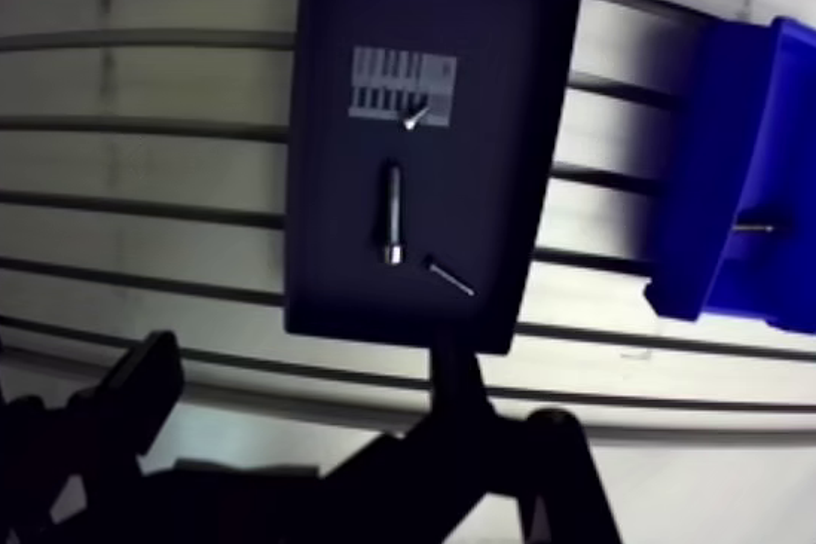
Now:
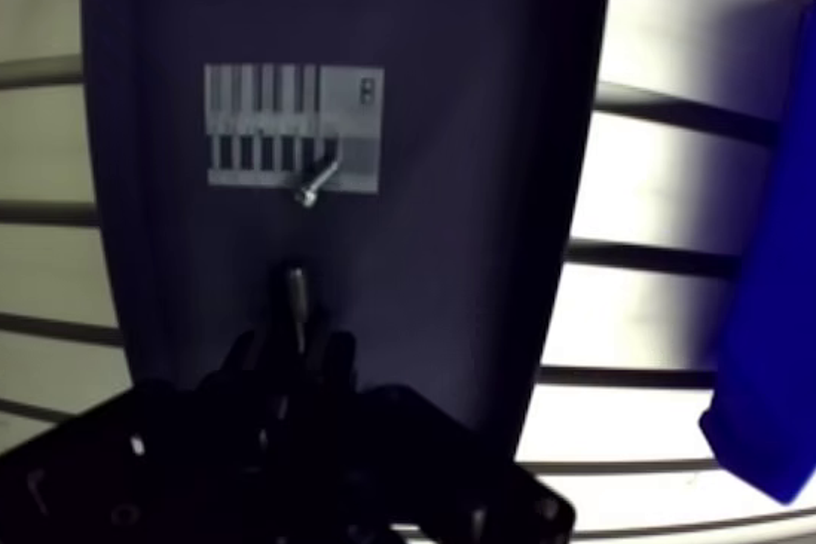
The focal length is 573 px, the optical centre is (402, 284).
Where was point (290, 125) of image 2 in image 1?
[402, 84]
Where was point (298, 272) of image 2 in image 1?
[396, 169]
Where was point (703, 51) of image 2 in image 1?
[634, 56]
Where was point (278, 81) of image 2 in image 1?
[398, 59]
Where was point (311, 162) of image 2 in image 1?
[412, 106]
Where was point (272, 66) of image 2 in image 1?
[395, 51]
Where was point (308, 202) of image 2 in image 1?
[409, 127]
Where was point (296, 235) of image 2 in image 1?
[397, 149]
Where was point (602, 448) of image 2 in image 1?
[578, 315]
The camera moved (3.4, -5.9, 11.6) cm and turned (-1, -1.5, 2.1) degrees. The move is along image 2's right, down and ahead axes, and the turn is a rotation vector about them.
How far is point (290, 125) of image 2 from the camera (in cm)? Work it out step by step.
Same point in image 1: (402, 84)
Lens distortion: too large to triangulate
Depth by eye ≈ 15.1 cm
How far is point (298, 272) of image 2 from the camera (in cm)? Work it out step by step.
Same point in image 1: (396, 169)
Lens distortion: small
Without the rotation = (396, 169) rotated by (1, 1.5, -2.1) degrees = (407, 159)
Shift in y = 159 − 272 = -113 px
Pixels from centre = 159 − 284 = -125 px
Depth = (focal length × move down − pixels from centre × move ahead) / shift = (573 × (-5.9) − (-125) × 11.6) / (-113) = (-3380.7 − (-1450)) / (-113) = -1930.7 / (-113) = 17.1 cm
